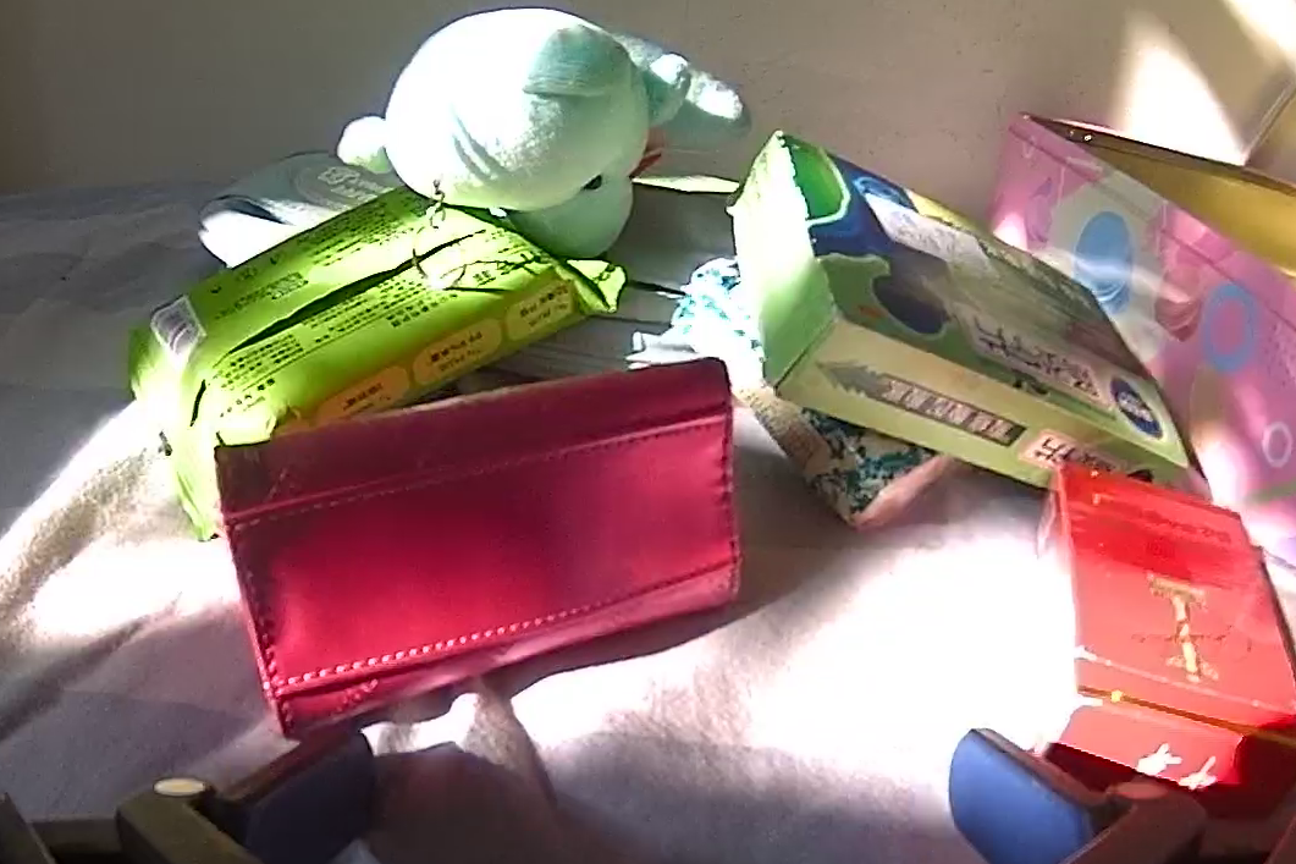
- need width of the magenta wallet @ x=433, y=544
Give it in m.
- 0.049 metres or so.
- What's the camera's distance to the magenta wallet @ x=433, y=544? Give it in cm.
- I'd estimate 15.5 centimetres.
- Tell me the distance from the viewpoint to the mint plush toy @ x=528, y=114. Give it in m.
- Around 0.200 metres.
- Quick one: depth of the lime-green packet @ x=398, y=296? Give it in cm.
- Close to 22.4 centimetres.
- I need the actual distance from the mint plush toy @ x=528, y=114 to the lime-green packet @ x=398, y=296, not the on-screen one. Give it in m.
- Approximately 0.058 metres.
